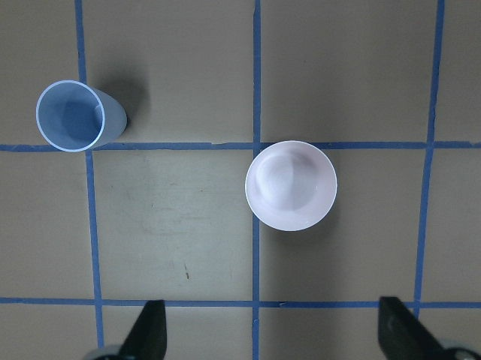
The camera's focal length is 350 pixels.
Operator: Edge to edge, how wide is the pale pink bowl at (291, 185)?
[A] 19.3 inches
[B] 2.3 inches
[C] 4.7 inches
[D] 9.5 inches
Robot: [C]
Operator: Depth estimate for the pale pink bowl at (291, 185), please.
[A] 30.9 inches
[B] 49.4 inches
[C] 79.0 inches
[D] 19.3 inches
Robot: [D]
